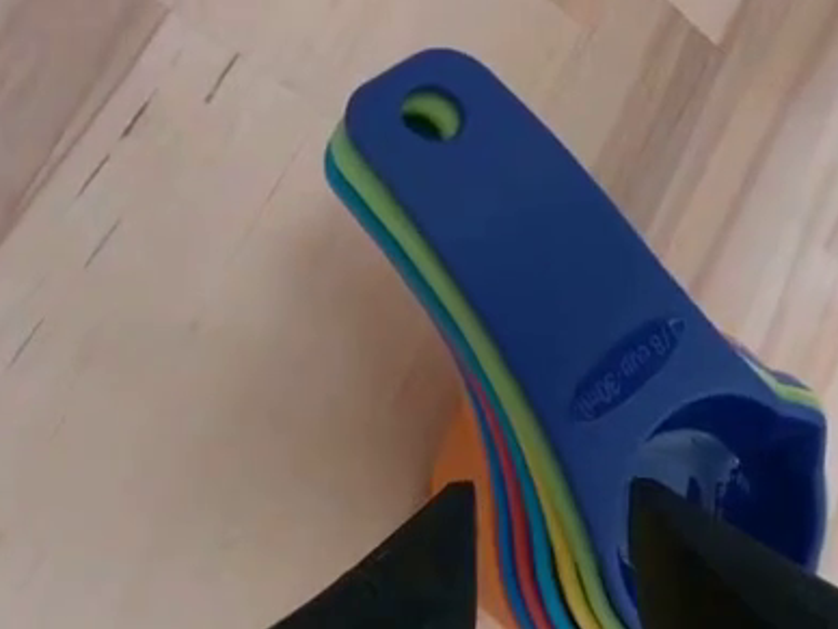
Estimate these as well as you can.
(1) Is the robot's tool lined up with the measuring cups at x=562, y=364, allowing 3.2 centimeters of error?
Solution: yes
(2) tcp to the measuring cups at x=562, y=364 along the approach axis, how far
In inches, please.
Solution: 0.8 inches
